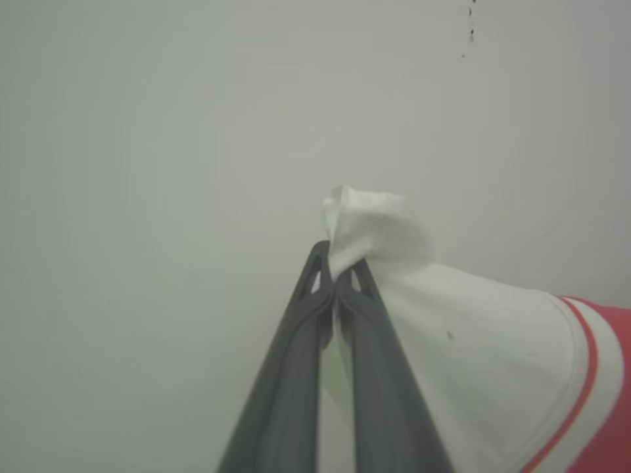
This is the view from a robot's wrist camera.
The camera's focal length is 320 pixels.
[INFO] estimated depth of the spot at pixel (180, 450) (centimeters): 46.7
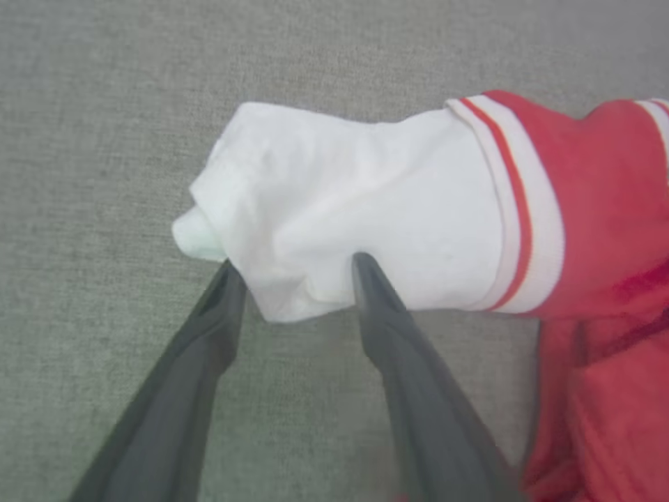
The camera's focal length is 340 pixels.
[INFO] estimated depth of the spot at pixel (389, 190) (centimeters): 11.2
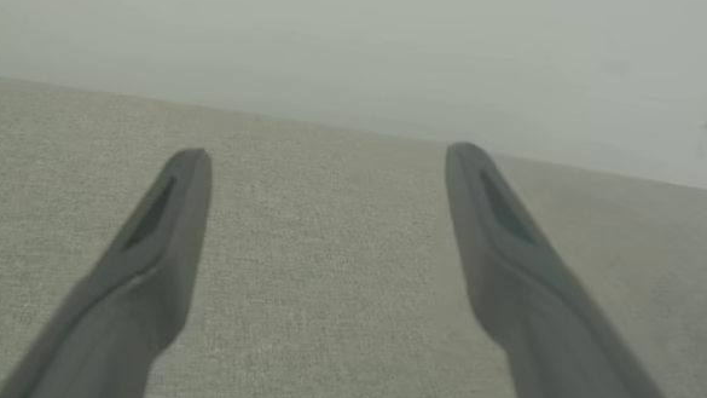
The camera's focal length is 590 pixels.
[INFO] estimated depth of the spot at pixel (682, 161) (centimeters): 86.0
